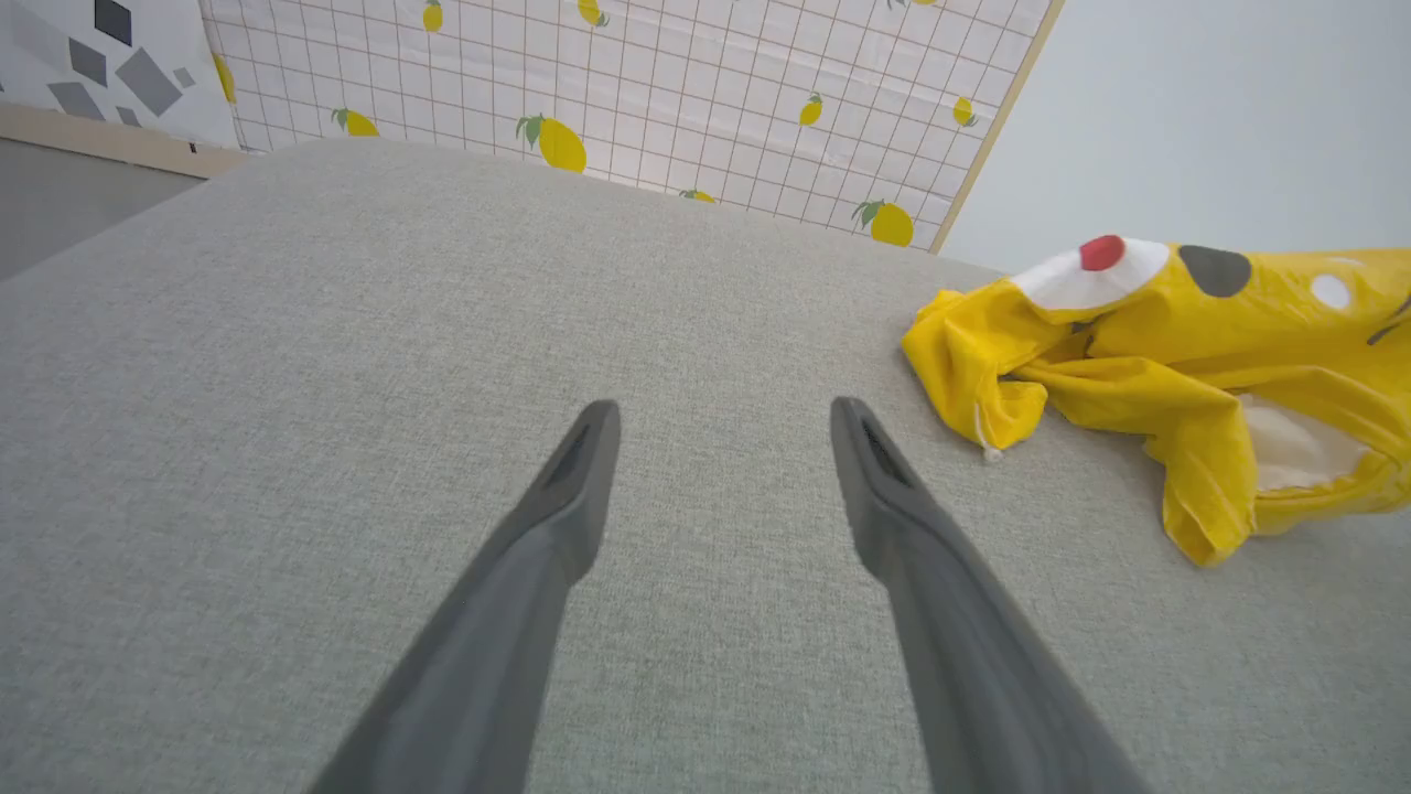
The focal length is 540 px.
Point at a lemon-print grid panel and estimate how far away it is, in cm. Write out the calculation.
Location: (661, 87)
Opposite edges: (233, 125), (1000, 125)
Size in the image = 1000 - 233 = 767 px
Real size ≈ 126.0 cm
Depth = focal length × real size / size in the image = 540 × 126.0 / 767 = 88.7 cm
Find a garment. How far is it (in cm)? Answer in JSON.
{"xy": [1159, 352], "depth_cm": 25.6}
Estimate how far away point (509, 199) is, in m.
0.355
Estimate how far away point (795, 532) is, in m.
0.196
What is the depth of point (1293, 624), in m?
0.213
